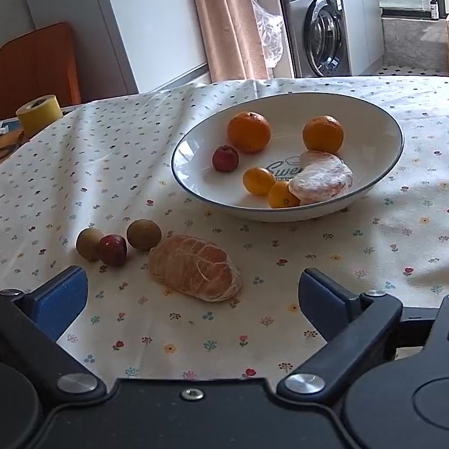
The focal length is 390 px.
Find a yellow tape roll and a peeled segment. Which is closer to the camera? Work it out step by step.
Yellow tape roll: pixel (43, 111), depth ≈ 64.7 cm
Peeled segment: pixel (190, 266), depth ≈ 26.1 cm
Depths: 26.1 < 64.7
Closer to the camera: peeled segment
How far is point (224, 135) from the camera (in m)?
0.41
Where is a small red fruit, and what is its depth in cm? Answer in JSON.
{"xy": [225, 158], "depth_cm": 36.8}
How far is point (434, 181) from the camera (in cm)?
28.3
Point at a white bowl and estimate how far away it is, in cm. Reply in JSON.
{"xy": [372, 146], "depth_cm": 32.3}
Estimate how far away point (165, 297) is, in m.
0.26
